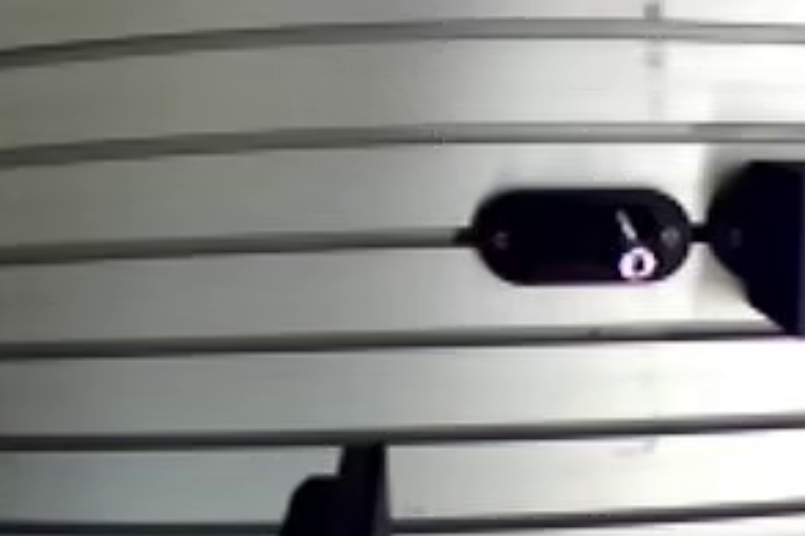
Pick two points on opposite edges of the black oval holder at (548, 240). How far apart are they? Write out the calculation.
Actual size ≈ 4.7 cm
Edges: (578, 188), (578, 284)
Apparent size = 284 − 188 = 96 px
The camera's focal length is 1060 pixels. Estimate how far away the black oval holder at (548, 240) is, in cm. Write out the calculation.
Distance from the camera = focal length × actual size ÷ apparent size = 1060 × 4.7 ÷ 96 = 51.9 cm
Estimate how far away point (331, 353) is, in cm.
52.1
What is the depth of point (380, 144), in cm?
50.0
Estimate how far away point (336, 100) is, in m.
0.492
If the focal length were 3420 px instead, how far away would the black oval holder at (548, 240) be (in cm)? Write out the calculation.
Distance from the camera = focal length × actual size ÷ apparent size = 3420 × 4.7 ÷ 96 = 167.4 cm
